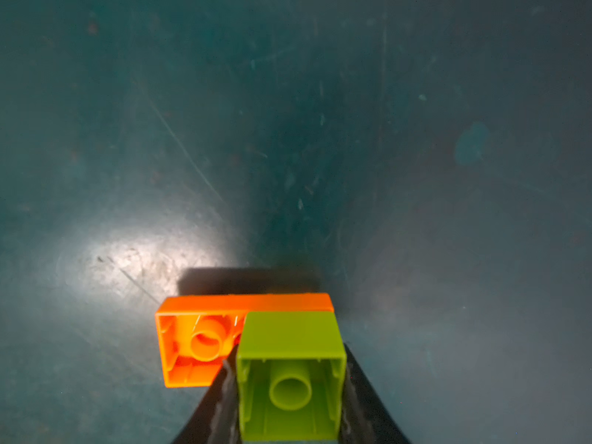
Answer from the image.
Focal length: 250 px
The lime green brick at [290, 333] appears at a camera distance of 0.08 meters.
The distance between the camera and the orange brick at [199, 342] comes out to 0.10 meters.
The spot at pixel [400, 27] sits 0.08 meters from the camera.
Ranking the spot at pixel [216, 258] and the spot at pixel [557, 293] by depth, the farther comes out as the spot at pixel [557, 293].
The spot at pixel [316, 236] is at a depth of 0.10 meters.
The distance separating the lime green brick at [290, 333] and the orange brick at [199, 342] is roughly 0.04 meters.
